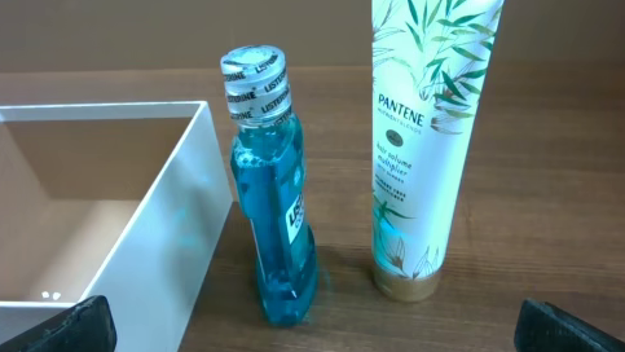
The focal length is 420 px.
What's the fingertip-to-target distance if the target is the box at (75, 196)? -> My estimate: 15 inches.
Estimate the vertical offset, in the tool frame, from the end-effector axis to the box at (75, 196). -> Shift 5 inches down.
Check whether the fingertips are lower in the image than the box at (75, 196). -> Yes.
